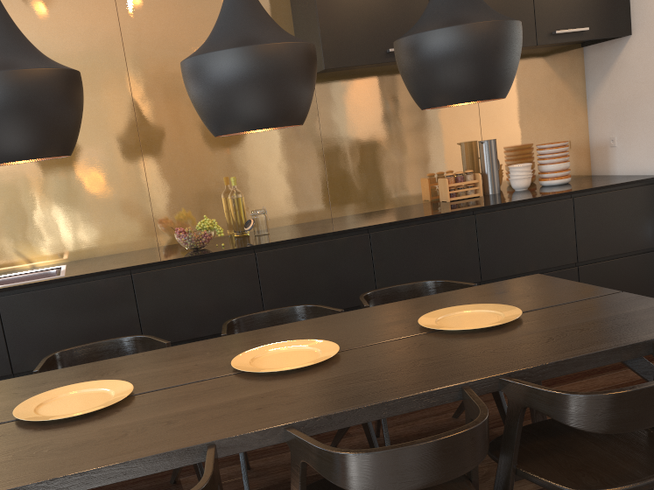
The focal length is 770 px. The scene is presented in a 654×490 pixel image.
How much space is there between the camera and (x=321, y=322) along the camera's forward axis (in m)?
2.96

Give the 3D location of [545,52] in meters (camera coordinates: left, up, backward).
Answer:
(-1.42, 1.24, -5.16)

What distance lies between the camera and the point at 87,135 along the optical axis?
14.2 feet

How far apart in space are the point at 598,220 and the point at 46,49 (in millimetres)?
3245

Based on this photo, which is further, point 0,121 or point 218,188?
point 218,188

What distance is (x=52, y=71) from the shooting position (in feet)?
6.77

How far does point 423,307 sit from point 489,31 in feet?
3.53

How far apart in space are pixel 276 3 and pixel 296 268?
163cm

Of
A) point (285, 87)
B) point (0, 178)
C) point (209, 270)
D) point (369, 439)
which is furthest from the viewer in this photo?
point (0, 178)

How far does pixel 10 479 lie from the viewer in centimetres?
177

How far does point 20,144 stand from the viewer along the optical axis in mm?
2051

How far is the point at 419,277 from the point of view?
425 cm

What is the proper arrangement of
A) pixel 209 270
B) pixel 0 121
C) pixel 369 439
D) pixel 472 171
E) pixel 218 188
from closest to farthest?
pixel 0 121 → pixel 369 439 → pixel 209 270 → pixel 218 188 → pixel 472 171

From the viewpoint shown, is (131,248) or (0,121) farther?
(131,248)

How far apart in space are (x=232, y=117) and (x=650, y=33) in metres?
3.33

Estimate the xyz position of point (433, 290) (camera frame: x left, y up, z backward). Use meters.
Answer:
(-0.49, -0.21, -3.54)

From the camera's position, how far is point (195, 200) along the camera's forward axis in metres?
4.55

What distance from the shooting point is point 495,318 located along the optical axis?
8.79ft

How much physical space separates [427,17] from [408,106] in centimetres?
242

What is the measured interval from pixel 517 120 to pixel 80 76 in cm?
354

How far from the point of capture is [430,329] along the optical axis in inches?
104

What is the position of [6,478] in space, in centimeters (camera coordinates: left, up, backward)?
(76, -55, -178)

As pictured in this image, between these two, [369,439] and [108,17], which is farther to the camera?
[108,17]
